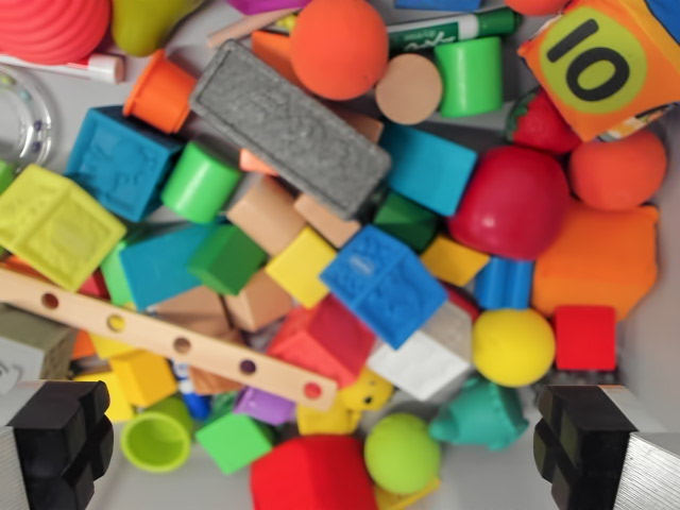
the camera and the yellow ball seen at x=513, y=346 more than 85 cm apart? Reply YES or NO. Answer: NO.
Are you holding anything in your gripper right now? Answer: No, nothing
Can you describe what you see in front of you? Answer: A jumbled pile of colourful toy blocks, balls and other small toys lies on a light surface, with two dark gripper fingers at the lower left and right edges.
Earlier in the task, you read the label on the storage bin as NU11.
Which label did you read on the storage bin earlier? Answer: The storage bin's label was NU11.
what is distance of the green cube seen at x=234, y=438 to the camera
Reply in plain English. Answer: The z-distance from the camera to the green cube seen at x=234, y=438 is 44.6 cm.
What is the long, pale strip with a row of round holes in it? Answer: A wooden toy strip
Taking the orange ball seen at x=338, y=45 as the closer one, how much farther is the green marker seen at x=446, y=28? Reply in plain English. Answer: The depth of the green marker seen at x=446, y=28 exceeds that of the orange ball seen at x=338, y=45 by 4.8 cm.
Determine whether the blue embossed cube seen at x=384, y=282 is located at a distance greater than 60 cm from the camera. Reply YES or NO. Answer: NO.
